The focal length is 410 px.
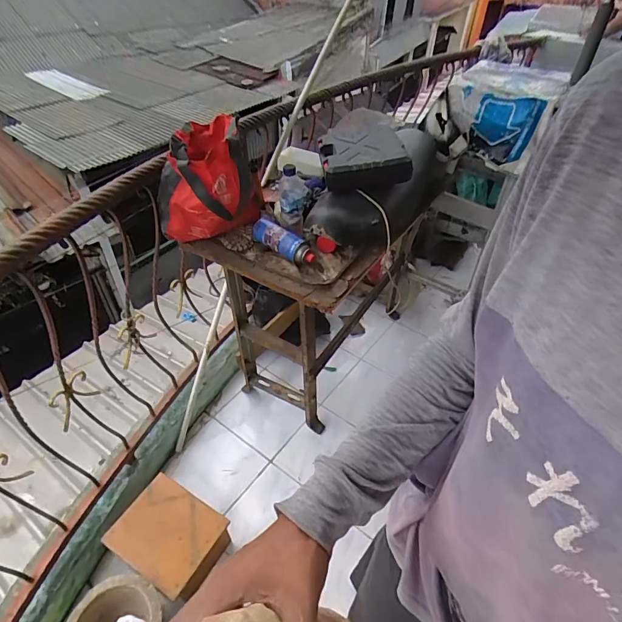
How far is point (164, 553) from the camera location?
113.4 centimetres

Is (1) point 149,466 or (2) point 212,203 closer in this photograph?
(2) point 212,203

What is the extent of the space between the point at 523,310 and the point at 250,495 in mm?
1334

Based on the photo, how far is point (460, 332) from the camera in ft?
1.172

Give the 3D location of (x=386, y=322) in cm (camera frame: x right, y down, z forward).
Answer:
(36.5, 5.8, 197.8)

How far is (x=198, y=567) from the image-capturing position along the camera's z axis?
3.651 feet

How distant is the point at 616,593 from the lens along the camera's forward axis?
0.685ft

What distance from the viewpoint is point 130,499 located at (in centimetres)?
128.6

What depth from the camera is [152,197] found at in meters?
1.064

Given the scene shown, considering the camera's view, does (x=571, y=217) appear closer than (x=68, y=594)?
Yes

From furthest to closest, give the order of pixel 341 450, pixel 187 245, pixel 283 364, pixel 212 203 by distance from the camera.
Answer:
1. pixel 283 364
2. pixel 187 245
3. pixel 212 203
4. pixel 341 450

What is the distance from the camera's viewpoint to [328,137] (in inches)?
51.11

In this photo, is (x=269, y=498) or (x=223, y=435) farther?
(x=223, y=435)

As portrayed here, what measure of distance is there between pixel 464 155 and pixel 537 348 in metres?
1.434

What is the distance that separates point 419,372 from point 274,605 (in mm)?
224

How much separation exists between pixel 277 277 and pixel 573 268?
88.1 centimetres

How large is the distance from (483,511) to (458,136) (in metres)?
1.536

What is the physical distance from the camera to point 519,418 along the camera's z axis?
0.229 metres

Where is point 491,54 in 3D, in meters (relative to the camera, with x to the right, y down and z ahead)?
(1.035, -1.469, 2.327)

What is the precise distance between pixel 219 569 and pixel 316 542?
0.076 meters

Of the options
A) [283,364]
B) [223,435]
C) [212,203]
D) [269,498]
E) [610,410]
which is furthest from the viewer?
[283,364]

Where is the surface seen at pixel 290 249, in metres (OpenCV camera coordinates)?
(-0.053, -0.160, 1.062)

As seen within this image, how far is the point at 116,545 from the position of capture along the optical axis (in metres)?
1.131
